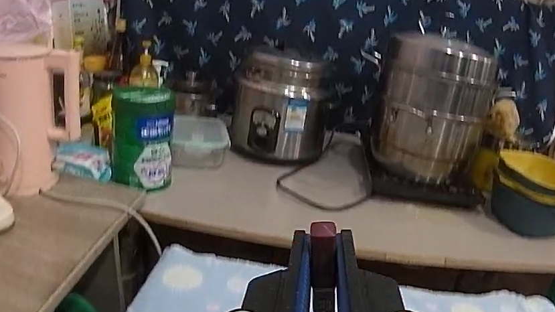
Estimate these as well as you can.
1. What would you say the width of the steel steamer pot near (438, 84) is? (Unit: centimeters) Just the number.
24.6
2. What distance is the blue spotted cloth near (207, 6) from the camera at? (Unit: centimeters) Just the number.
115.5
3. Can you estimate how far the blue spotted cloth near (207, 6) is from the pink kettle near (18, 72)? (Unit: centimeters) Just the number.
71.8
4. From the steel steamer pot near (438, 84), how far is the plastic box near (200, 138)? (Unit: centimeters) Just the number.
52.7
